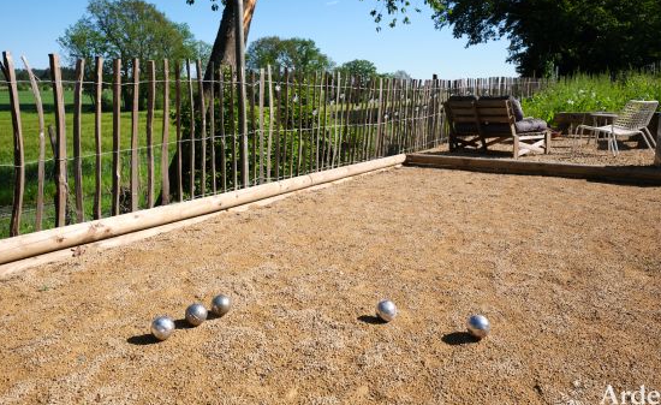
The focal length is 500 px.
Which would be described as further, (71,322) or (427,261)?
(427,261)

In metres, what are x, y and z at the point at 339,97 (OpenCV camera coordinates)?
(0.13, -1.54, 7.29)

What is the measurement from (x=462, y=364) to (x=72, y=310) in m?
2.28

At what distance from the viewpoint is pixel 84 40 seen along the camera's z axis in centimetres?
4194

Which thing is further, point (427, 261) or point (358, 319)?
point (427, 261)

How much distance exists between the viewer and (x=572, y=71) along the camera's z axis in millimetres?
31127

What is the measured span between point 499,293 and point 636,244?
1.82 meters

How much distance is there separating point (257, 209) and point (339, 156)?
2.20m

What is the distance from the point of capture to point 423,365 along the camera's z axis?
7.89 ft

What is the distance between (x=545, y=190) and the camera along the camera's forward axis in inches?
260

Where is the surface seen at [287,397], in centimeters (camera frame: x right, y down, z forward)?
(-18, 84, 215)

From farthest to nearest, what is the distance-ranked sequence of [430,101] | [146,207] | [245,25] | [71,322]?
[430,101] > [245,25] > [146,207] > [71,322]

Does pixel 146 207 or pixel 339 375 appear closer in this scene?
pixel 339 375

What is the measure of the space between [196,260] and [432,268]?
1826 millimetres

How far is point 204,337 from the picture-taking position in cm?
268

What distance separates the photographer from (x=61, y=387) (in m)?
2.21

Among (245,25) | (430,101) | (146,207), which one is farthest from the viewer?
(430,101)

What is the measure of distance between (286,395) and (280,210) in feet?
11.4

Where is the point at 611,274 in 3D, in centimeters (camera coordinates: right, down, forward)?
(199, 51, 359)

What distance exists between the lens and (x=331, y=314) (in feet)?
9.74

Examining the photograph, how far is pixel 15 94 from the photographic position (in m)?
3.57

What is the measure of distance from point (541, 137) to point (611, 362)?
787 centimetres

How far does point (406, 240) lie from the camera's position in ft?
14.6
